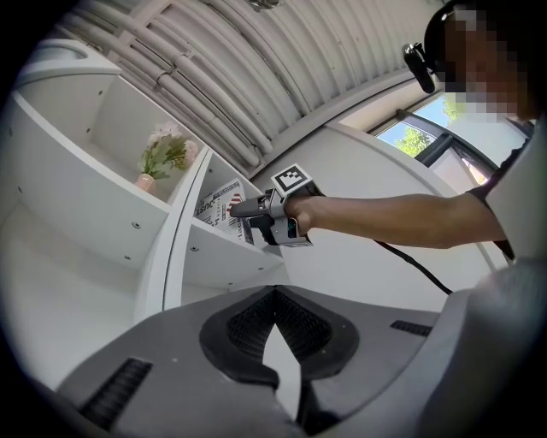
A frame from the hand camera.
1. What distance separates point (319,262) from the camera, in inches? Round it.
25 inches
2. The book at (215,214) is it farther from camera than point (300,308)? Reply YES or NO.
YES
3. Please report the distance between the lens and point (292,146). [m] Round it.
1.30 metres
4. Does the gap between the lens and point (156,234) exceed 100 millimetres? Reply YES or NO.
YES
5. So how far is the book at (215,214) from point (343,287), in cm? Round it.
60 centimetres
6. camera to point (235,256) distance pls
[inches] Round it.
10 inches
